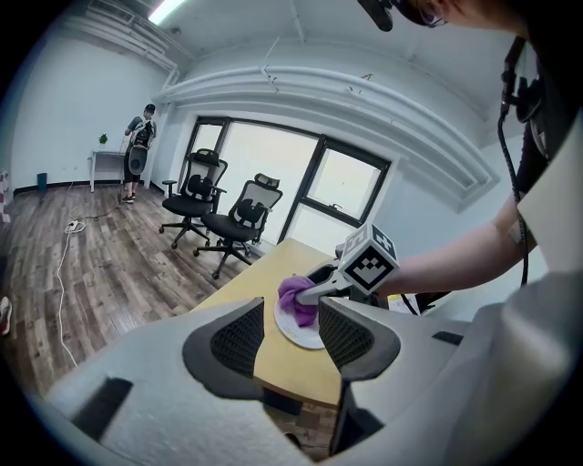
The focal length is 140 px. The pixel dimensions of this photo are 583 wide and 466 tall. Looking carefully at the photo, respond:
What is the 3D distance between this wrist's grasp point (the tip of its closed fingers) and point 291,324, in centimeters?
20.0

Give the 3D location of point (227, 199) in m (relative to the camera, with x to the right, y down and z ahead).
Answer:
(-1.096, -0.531, 2.182)

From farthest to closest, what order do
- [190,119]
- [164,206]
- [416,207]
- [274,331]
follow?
[190,119] > [416,207] > [164,206] > [274,331]

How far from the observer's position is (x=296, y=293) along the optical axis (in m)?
0.26

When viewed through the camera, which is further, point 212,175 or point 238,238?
point 212,175

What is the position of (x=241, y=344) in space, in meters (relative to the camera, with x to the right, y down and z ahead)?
(-0.029, 0.066, 0.064)

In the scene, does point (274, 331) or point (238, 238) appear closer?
point (274, 331)

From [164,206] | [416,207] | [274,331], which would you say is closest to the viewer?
[274,331]

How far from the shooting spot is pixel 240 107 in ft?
5.02

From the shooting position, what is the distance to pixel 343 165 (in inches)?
64.88

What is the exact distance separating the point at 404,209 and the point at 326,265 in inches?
62.44

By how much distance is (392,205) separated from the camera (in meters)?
1.32

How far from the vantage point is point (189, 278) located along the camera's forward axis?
1.03 metres

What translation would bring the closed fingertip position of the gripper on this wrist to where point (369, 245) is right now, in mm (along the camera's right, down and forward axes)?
(93, -35, 57)

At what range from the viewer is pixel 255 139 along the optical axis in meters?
1.89

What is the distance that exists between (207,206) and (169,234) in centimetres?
61.2

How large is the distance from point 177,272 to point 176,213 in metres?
0.60

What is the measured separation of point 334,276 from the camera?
0.23m

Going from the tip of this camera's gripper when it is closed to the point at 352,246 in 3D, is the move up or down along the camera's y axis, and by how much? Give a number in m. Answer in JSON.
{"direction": "up", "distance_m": 0.030}

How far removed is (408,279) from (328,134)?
6.111 feet

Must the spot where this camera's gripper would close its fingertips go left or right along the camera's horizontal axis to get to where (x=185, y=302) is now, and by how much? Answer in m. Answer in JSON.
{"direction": "left", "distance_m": 0.818}

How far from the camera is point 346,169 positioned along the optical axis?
1651mm

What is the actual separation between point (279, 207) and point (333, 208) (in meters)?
0.77

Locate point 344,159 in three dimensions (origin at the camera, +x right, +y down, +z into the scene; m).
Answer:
(0.687, -0.936, 1.627)

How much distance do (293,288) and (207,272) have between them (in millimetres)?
1290

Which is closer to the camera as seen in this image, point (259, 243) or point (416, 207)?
point (416, 207)

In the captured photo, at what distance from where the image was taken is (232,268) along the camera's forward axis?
4.677 feet
